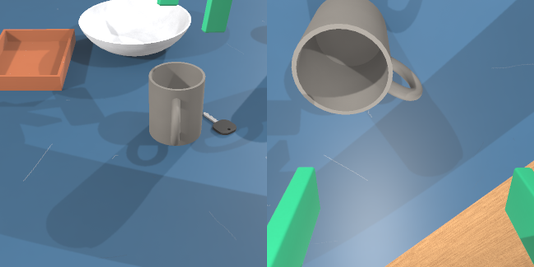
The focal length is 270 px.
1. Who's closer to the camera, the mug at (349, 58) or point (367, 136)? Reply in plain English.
The mug at (349, 58) is nearer.
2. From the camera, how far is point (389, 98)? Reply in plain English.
28.6 centimeters or so.
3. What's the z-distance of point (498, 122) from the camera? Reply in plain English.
It's roughly 32.1 centimeters from the lens.
